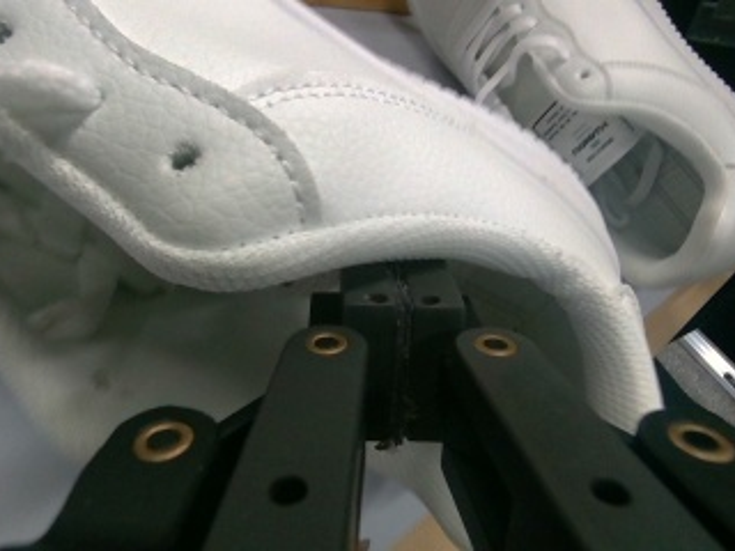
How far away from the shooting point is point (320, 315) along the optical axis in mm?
94

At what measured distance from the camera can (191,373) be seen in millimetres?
142

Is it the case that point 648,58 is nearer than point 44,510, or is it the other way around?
point 44,510

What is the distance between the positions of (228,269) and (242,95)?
3.2 cm

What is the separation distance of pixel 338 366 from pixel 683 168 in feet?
0.91

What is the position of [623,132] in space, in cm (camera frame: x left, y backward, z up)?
(-12.7, -25.2, 7.2)

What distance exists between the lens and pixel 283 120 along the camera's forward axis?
0.293 ft

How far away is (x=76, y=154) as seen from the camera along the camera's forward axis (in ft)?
0.28

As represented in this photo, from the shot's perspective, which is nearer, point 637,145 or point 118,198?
point 118,198

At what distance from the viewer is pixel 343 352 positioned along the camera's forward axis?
0.248 ft

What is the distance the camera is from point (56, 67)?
3.24 inches

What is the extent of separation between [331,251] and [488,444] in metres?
0.04

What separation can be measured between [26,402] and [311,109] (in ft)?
0.31

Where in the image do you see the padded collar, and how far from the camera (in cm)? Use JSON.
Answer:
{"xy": [359, 246], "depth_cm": 9.0}

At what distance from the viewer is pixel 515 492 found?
5.9cm

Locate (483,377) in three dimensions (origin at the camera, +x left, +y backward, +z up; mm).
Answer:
(-16, -70, -14)

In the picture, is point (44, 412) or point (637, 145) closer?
point (44, 412)

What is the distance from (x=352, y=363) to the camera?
0.07m
